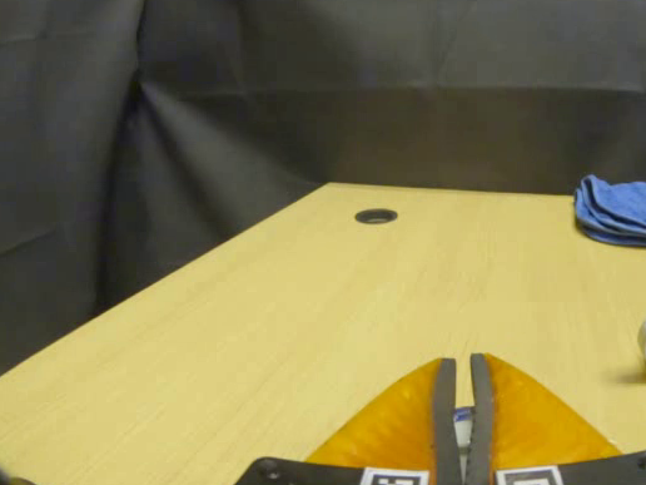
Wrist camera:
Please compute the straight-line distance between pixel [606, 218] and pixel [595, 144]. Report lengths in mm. Around 190 mm.
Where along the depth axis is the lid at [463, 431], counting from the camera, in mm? Around 93 mm.
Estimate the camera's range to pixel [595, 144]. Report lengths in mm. Around 484 mm.
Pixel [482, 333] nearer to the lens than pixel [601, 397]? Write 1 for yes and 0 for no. 0
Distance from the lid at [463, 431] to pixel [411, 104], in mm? Around 570 mm.
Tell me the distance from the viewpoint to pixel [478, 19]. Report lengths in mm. Around 466 mm.
